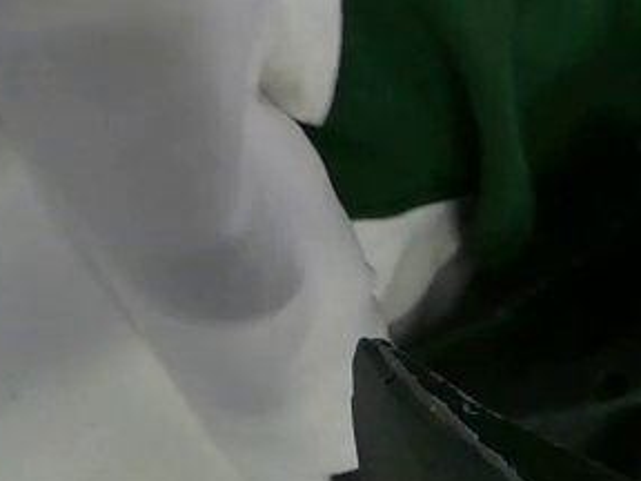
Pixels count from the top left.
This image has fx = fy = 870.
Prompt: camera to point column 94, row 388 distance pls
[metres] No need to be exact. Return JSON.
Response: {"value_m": 0.22}

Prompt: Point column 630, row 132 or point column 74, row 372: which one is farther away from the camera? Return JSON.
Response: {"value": "point column 630, row 132"}

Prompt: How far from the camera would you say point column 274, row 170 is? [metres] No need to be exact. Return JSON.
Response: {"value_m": 0.16}

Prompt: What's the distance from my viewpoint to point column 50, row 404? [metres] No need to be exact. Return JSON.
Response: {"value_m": 0.21}

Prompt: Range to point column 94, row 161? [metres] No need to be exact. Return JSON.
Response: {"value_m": 0.14}

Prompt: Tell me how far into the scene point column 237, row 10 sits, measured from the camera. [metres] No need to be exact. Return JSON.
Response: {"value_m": 0.14}

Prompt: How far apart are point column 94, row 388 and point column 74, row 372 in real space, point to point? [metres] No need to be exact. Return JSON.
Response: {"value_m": 0.01}

